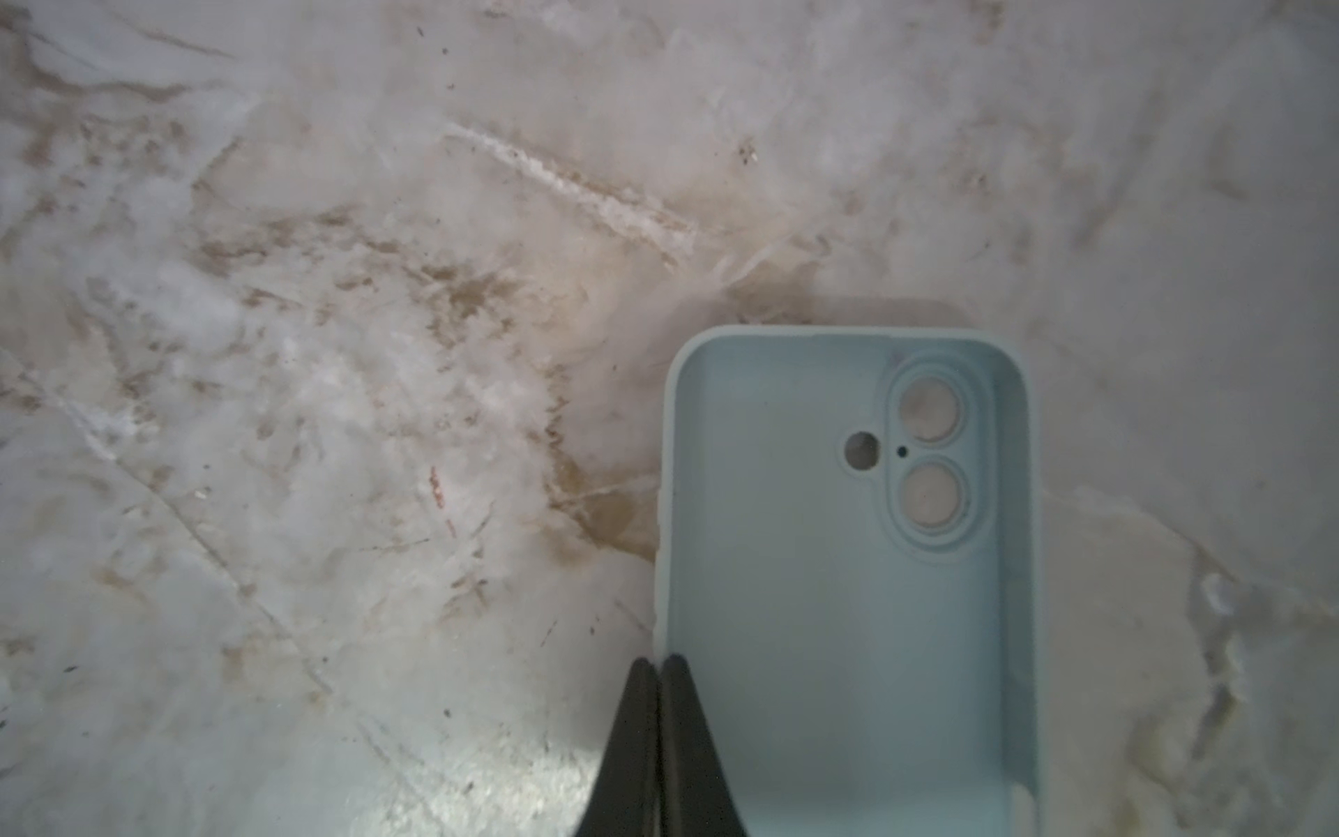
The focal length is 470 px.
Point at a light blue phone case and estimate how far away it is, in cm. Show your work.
Location: (849, 580)
Edge pixels: (655, 581), (1039, 581)
Size in pixels = 1039 - 655 = 384 px
Physical size ≈ 8.3 cm
Distance = focal length × physical size / size in pixels = 470 × 8.3 / 384 = 10.2 cm
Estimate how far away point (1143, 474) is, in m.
0.102
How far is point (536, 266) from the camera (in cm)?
11.6
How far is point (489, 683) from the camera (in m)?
0.110
